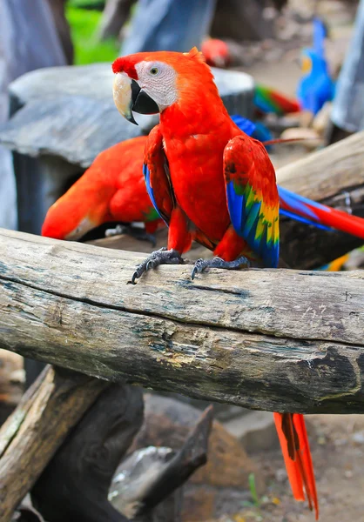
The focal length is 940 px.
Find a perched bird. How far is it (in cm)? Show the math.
Location: (206, 191)
Opposite edges: (158, 52), (318, 511)
Apparent span = sqrt((318 - 158)^2 + (511 - 52)^2) = 486 px
Real span: about 78.0 cm
Depth = focal length * real span / apparent span = 940 * 78.0 / 486 = 150.9 cm
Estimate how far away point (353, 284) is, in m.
1.30
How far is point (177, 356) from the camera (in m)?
1.33
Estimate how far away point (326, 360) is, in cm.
125.5
